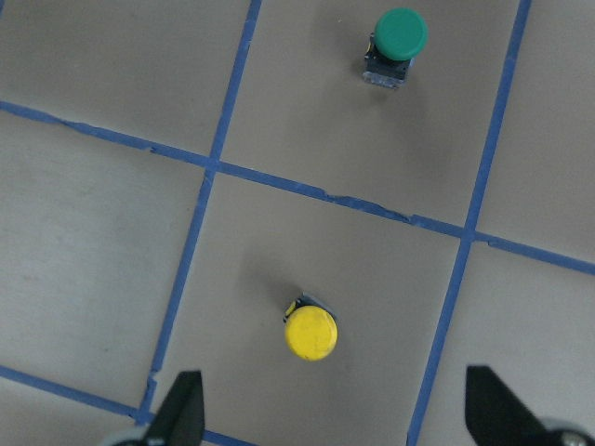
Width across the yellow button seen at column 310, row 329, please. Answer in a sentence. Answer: The real width of the yellow button seen at column 310, row 329 is roughly 3.7 cm.
